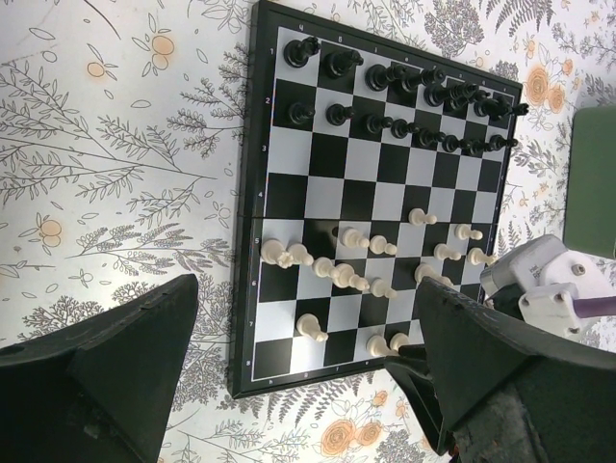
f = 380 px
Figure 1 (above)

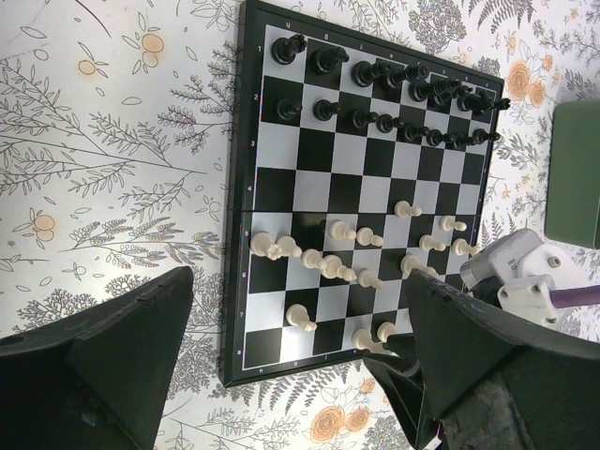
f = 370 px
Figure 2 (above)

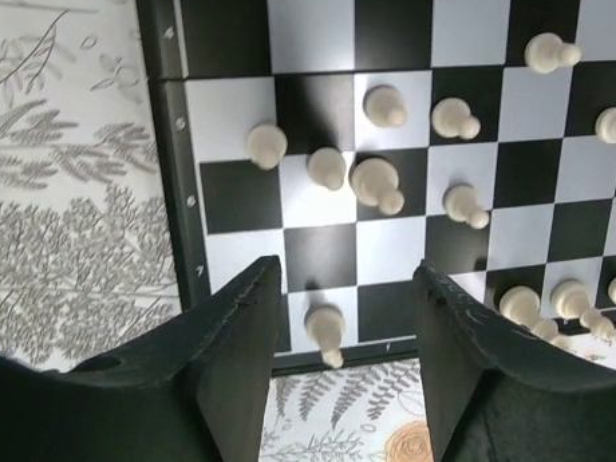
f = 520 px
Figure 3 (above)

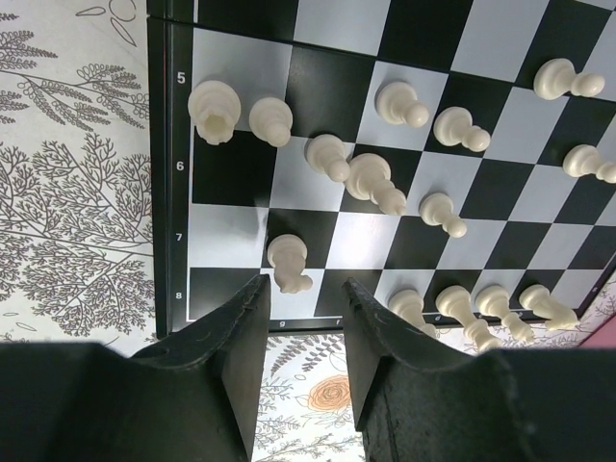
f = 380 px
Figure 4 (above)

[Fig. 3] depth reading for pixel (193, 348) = 8 centimeters
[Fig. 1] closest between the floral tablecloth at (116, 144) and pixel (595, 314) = pixel (595, 314)
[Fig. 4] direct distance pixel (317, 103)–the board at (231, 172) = 4 centimeters
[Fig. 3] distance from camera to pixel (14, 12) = 20 centimeters
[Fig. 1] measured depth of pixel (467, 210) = 37 centimeters
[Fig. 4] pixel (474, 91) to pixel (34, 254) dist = 20 centimeters
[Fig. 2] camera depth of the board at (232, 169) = 27 centimeters
